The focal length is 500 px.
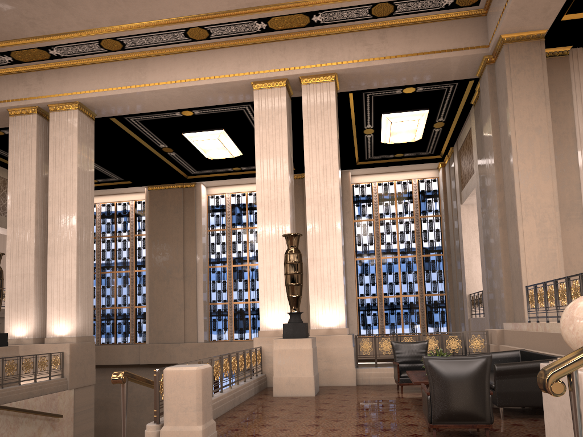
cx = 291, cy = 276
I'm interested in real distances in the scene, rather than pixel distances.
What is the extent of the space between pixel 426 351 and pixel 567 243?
11.5ft

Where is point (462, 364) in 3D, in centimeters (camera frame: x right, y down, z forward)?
(165, 85, 483)

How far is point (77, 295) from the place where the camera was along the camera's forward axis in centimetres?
1095

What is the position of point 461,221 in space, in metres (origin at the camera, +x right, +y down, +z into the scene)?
(4.87, -1.58, 14.39)

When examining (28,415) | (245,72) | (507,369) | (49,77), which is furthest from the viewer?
(49,77)

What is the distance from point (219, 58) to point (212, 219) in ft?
26.8

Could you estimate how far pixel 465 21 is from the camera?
32.5ft

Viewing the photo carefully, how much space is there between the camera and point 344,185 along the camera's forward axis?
56.0 feet

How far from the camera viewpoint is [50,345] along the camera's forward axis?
10582 mm

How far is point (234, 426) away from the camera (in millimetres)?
5999

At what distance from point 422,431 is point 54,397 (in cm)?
766

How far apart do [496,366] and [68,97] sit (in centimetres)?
1041

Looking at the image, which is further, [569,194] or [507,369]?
[569,194]

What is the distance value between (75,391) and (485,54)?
10.8 metres

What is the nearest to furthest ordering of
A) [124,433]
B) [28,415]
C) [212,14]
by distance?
[124,433], [28,415], [212,14]

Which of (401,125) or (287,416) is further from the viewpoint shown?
(401,125)

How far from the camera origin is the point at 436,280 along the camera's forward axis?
55.3ft

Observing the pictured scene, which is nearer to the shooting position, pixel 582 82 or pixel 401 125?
pixel 582 82

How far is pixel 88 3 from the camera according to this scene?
940 centimetres

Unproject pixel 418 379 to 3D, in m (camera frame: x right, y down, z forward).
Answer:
(1.62, 1.32, 6.37)

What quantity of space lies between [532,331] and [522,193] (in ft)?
8.87

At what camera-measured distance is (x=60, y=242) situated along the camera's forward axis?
11.1 metres

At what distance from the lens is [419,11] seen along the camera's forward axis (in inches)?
388
